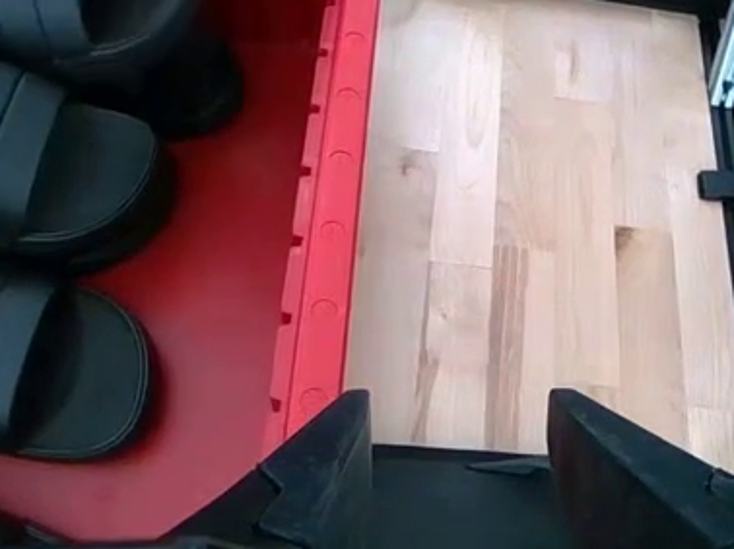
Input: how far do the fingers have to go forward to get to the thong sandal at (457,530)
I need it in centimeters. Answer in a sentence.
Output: Along the tool axis, the thong sandal at (457,530) sits beyond the tool tip by 20.6 centimetres.
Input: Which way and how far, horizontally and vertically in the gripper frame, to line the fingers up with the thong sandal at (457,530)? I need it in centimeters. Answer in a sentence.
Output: It's 2.1 centimetres right and 19.8 centimetres down in the gripper's frame.
